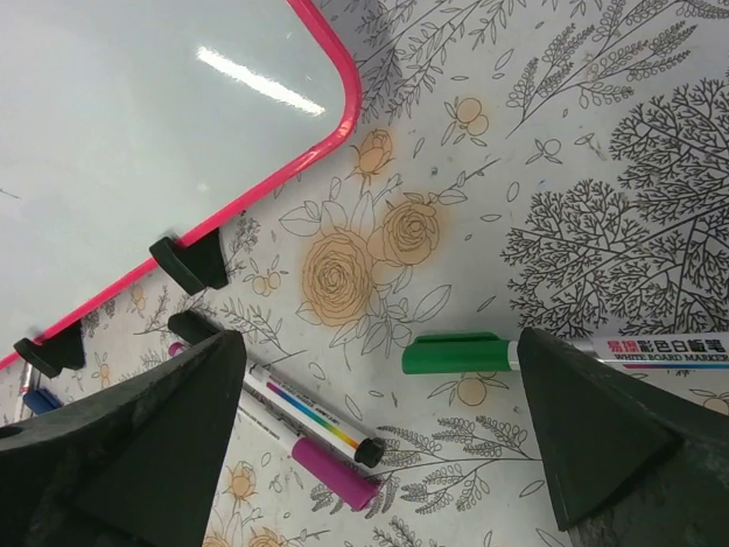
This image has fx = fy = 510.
the spot at pixel column 527, row 367 z distance from camera	14 centimetres
nearest to cam (the spot at pixel column 425, row 462|the spot at pixel column 635, row 137)	the spot at pixel column 635, row 137
depth reading for the spot at pixel column 356, row 26	23 centimetres
the spot at pixel column 635, row 137–the spot at pixel column 425, row 462 distance	14 centimetres
distance the spot at pixel column 46, row 200 to the spot at pixel column 71, row 257	4 centimetres
lens-to-spot at pixel column 341, row 103 distance	19 centimetres
the spot at pixel column 71, row 257 z-depth	27 centimetres
the spot at pixel column 46, row 200 depth estimate	25 centimetres
